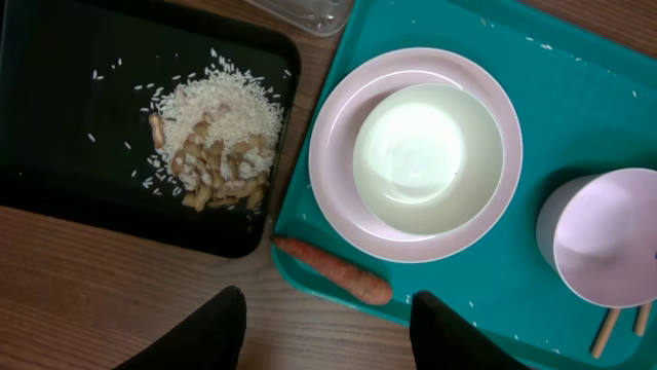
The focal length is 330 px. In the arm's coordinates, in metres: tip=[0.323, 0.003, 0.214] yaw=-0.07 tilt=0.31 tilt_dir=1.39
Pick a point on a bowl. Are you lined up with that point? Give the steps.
Bowl: at (429, 149)
Where the gripper would land: (319, 192)
Offset right in the image ≈ 0.098 m
Offset up in the image ≈ 0.038 m
Image right, in the arm's axes = (cos(yaw), sin(yaw)) = (cos(-0.07), sin(-0.07)) = (0.998, -0.070)
Image up, in the arm's axes = (-sin(yaw), cos(yaw)) = (0.070, 0.998)
Move = offset right × image right + offset up × image up = 0.098 × (0.998, -0.070) + 0.038 × (0.070, 0.998) = (0.100, 0.031) m
Target = tip + move = (0.323, 0.003) + (0.100, 0.031) = (0.423, 0.034) m
Length of the move = √(0.100² + 0.031²) = 0.105 m
Lined up (within 0.02 m)? 0.105 ≥ 0.02, so no
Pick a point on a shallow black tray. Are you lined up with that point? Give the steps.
Shallow black tray: at (67, 180)
Where the gripper would land: (319, 192)
Offset right in the image ≈ -0.233 m
Offset up in the image ≈ 0.006 m
Image right, in the arm's axes = (cos(yaw), sin(yaw)) = (cos(-0.07), sin(-0.07)) = (0.998, -0.070)
Image up, in the arm's axes = (-sin(yaw), cos(yaw)) = (0.070, 0.998)
Move = offset right × image right + offset up × image up = -0.233 × (0.998, -0.070) + 0.006 × (0.070, 0.998) = (-0.232, 0.022) m
Target = tip + move = (0.323, 0.003) + (-0.232, 0.022) = (0.091, 0.025) m
Length of the move = √((-0.232)² + 0.022²) = 0.233 m
Lined up (within 0.02 m)? 0.233 ≥ 0.02, so no
